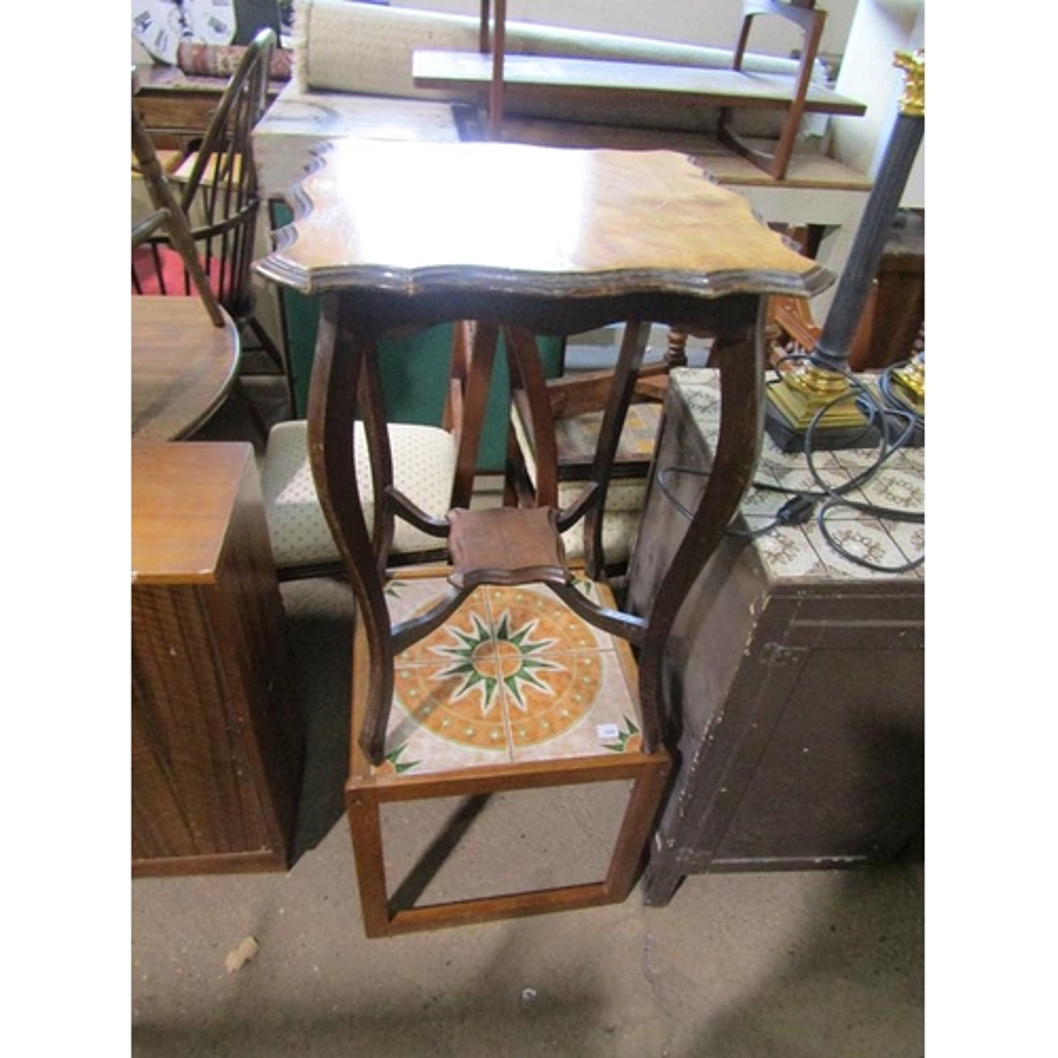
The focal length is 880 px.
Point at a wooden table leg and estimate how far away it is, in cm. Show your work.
Position in the image: (343, 494)
Edges: (326, 299), (381, 756)
Apparent span = sqrt((381 - 326)**2 + (756 - 299)**2) = 460 px
Physical span ~ 53.3 cm
Distance from the camera = focal length * physical span / apparent span = 880 * 53.3 / 460 = 102.0 cm
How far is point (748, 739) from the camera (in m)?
1.429
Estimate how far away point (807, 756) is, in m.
1.484
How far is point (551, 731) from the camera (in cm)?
146.5
